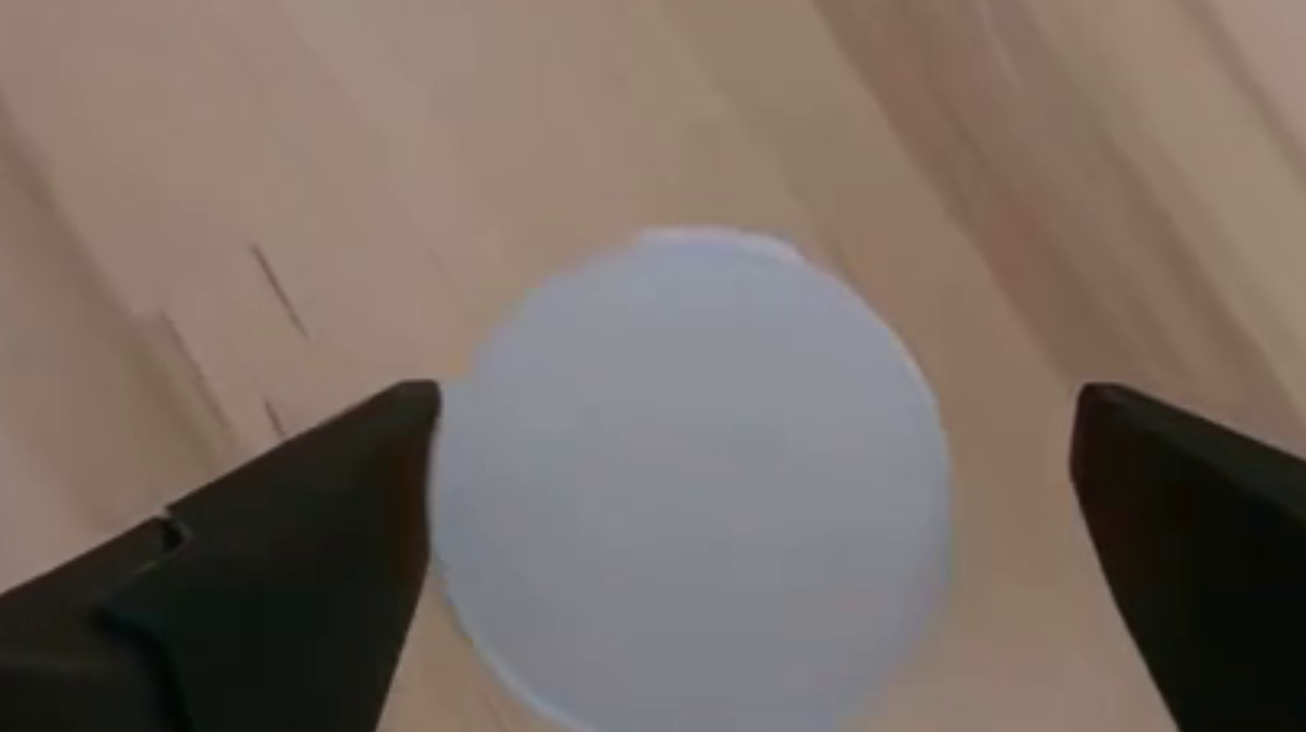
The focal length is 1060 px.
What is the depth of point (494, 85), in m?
0.164
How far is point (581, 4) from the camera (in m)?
0.166
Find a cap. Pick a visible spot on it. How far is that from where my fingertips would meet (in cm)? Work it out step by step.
Where the fingertips would meet: at (769, 422), depth ~ 10.9 cm
Cap: at (698, 484), depth ~ 9.0 cm
Forward = object depth - fingertip depth = 9.0 - 10.9 = -1.9 cm
Right of the fingertips ~ -0.8 cm
Down from the fingertips ~ 0.2 cm
Total distance = sqrt(forward**2 + right**2 + down**2) = sqrt((-1.9)**2 + (-0.8)**2 + 0.2**2) = 2.1 cm
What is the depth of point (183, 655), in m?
0.060
